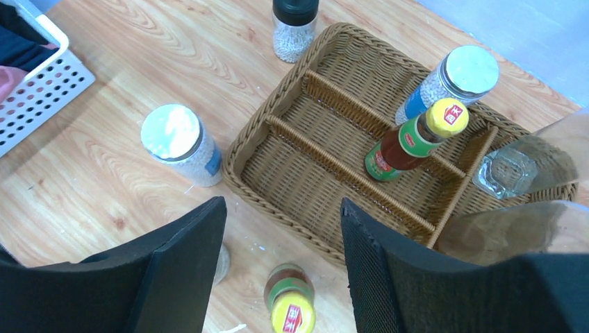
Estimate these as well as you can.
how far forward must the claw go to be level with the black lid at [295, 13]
about 31.3 centimetres
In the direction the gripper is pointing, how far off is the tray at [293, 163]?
about 19.8 centimetres
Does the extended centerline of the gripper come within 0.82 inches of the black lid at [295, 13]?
no
